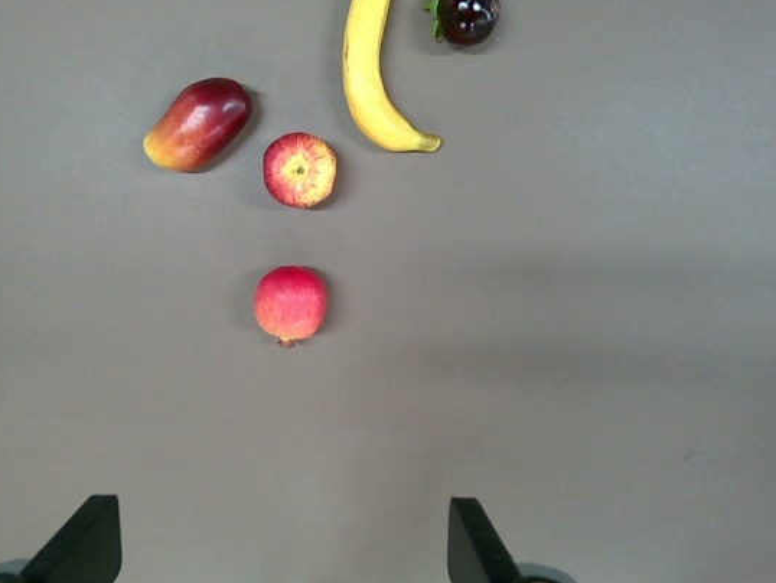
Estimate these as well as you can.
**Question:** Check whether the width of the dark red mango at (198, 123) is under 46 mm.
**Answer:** no

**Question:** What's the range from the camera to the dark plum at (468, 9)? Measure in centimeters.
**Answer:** 50.8 cm

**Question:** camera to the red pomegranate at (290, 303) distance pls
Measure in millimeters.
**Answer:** 568 mm

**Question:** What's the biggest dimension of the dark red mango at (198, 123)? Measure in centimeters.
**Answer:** 11.2 cm

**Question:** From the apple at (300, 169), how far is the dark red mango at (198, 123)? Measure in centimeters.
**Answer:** 11.1 cm

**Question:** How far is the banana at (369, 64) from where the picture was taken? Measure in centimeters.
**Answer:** 54.3 cm

